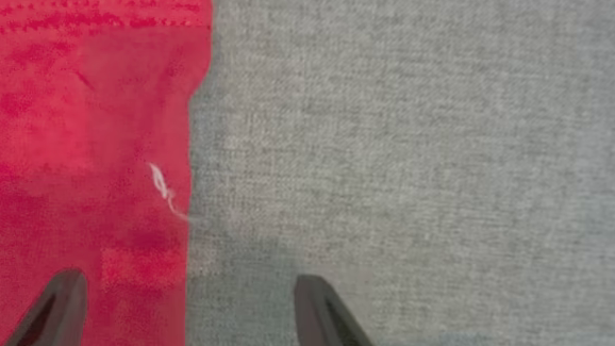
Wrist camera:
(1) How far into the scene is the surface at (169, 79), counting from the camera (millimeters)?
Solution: 133 mm
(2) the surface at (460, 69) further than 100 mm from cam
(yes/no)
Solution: yes
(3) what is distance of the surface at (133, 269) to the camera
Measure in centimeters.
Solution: 13.0 cm
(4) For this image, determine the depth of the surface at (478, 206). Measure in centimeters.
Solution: 15.9 cm
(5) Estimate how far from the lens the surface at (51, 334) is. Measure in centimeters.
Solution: 7.7 cm
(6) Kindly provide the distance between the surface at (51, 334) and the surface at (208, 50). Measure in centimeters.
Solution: 8.6 cm
